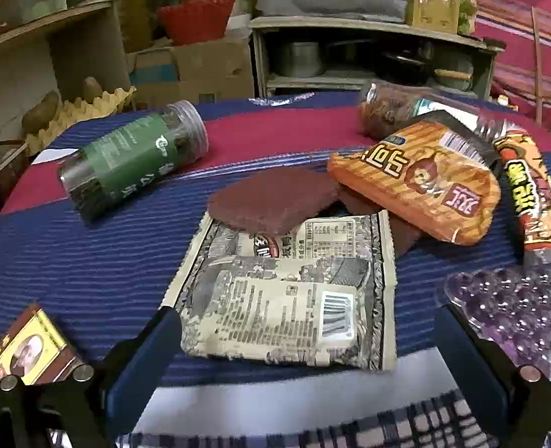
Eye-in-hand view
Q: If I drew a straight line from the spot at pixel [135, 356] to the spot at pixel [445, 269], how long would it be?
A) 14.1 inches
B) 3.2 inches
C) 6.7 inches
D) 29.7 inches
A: C) 6.7 inches
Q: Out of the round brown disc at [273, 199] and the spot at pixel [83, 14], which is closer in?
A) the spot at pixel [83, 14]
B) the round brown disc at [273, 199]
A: B) the round brown disc at [273, 199]
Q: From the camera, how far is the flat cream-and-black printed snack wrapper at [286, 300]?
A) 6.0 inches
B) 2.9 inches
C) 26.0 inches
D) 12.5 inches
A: A) 6.0 inches
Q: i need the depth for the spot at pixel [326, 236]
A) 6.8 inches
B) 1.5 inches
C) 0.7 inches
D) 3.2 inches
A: A) 6.8 inches
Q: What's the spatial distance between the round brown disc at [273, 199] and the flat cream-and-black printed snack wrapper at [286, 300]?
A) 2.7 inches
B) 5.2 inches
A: A) 2.7 inches
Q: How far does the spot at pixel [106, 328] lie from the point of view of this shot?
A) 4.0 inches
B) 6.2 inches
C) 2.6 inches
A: B) 6.2 inches
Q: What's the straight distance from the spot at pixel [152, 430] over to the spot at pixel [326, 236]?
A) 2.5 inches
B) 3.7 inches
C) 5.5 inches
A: C) 5.5 inches
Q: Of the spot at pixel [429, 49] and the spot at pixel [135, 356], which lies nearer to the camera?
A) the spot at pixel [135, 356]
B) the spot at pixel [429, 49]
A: A) the spot at pixel [135, 356]
